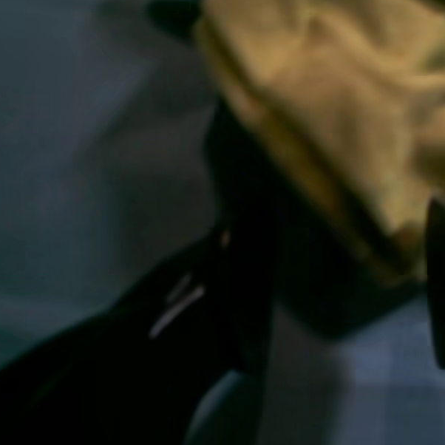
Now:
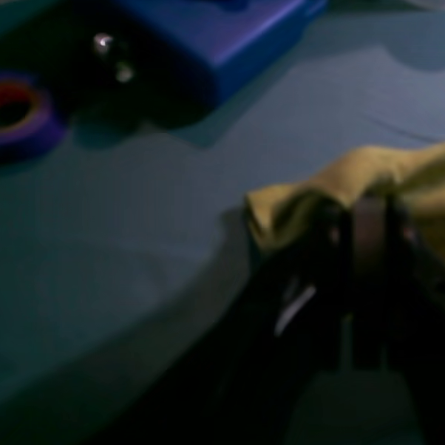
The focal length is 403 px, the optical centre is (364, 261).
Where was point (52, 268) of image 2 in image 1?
out of view
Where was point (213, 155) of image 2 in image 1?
out of view
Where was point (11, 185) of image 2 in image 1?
out of view
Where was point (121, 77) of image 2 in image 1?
out of view
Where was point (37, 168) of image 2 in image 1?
out of view
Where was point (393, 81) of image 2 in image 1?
out of view
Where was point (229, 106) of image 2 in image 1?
out of view
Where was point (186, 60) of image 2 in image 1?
out of view
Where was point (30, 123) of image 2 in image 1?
out of view
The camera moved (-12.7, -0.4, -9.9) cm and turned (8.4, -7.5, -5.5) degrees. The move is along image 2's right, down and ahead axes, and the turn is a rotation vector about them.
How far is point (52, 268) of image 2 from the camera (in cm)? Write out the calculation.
In image 1: out of view, so can't triangulate
Depth by eye ≈ 20.0 cm
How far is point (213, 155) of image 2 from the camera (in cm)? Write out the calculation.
In image 1: out of view, so can't triangulate
Depth by eye ≈ 23.7 cm
